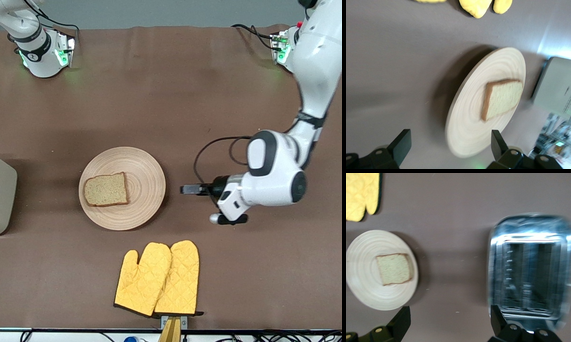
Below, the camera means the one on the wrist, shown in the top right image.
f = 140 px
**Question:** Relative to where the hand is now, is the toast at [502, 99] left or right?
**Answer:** right

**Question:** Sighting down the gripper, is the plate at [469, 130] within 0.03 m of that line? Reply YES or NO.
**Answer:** NO

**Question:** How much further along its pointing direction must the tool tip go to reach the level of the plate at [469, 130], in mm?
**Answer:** 182

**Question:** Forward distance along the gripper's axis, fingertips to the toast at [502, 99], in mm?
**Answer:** 209

